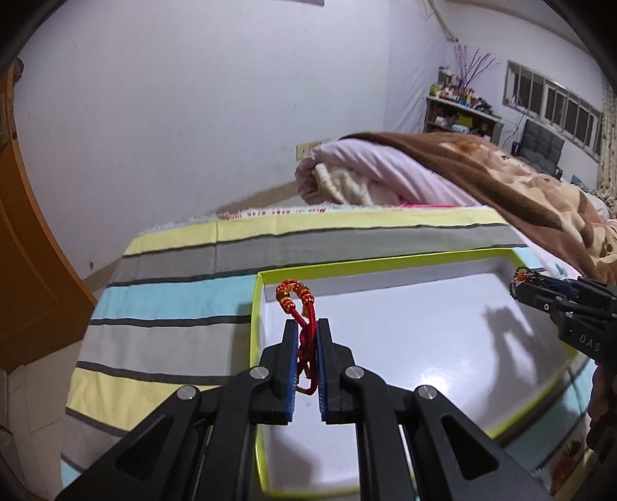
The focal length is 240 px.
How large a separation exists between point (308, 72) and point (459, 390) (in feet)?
4.451

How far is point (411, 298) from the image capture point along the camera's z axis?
0.190 meters

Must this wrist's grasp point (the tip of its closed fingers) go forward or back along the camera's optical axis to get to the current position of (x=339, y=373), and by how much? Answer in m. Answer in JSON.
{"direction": "back", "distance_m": 0.055}

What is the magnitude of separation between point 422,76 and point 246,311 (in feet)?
7.631

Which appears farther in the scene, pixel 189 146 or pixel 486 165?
pixel 189 146

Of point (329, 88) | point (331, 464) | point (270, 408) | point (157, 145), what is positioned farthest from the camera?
point (329, 88)

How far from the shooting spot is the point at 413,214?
28.7cm

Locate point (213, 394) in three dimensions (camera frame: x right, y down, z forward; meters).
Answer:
(-0.030, 0.043, 0.065)

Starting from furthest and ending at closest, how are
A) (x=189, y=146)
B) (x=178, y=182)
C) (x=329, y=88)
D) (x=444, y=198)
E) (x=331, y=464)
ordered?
1. (x=329, y=88)
2. (x=178, y=182)
3. (x=189, y=146)
4. (x=444, y=198)
5. (x=331, y=464)

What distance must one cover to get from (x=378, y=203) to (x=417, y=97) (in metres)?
1.853

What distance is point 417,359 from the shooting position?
5.89 inches

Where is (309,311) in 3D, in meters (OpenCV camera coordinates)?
(0.002, 0.024, 0.122)

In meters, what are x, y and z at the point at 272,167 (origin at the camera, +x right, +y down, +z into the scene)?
(-0.176, -0.518, 1.183)

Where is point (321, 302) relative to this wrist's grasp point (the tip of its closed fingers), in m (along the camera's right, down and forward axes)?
(0.013, -0.004, 0.058)

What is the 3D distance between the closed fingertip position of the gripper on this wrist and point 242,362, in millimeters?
61

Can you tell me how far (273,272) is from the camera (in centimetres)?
17.6

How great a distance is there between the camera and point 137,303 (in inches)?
7.37

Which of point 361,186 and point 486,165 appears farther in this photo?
point 486,165

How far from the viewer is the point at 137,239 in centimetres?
26.4

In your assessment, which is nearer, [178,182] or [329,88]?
[178,182]

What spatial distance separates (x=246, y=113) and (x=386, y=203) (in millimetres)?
840

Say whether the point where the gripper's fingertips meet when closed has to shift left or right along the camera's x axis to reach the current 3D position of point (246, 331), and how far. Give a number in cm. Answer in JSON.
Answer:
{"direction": "left", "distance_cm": 4.5}

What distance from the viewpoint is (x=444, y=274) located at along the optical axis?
0.201 meters

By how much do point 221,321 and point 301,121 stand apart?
4.045ft

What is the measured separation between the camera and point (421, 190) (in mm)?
419

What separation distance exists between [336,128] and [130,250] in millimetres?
1371

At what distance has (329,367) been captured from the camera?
7.7 cm
